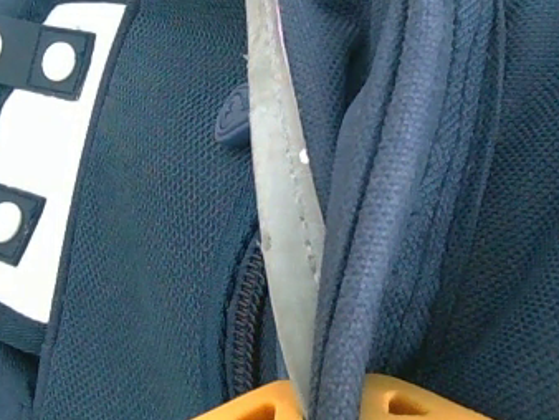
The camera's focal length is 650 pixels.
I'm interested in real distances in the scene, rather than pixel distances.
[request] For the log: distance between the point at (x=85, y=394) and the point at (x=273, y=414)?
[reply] Straight line: 8cm.
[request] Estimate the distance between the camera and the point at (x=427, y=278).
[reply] I'd estimate 9cm.
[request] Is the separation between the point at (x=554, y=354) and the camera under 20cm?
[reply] Yes.
